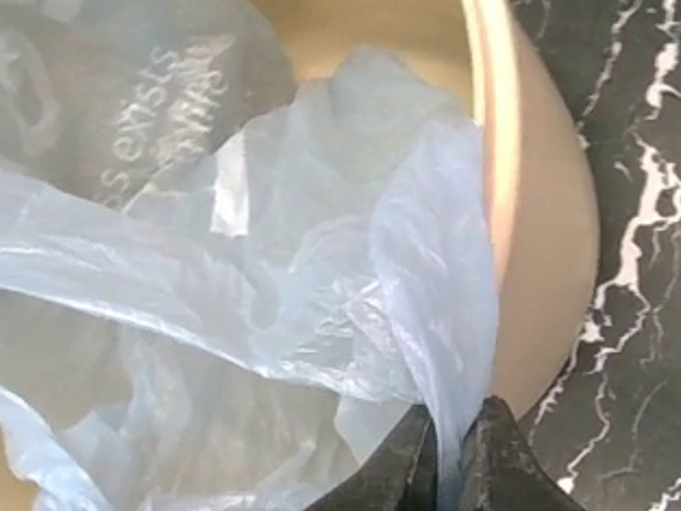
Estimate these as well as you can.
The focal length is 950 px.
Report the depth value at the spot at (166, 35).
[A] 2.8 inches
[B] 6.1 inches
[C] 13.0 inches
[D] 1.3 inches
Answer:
C
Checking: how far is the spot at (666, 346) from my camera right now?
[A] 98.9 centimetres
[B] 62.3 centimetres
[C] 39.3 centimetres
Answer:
C
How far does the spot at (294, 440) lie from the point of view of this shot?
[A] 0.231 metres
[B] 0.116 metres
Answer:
A
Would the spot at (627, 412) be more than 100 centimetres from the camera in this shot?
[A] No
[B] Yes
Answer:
A
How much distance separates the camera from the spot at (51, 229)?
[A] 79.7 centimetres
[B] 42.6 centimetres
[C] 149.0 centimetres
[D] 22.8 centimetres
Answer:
D
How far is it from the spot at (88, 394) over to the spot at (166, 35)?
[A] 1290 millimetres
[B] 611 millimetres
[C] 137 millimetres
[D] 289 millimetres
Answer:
C
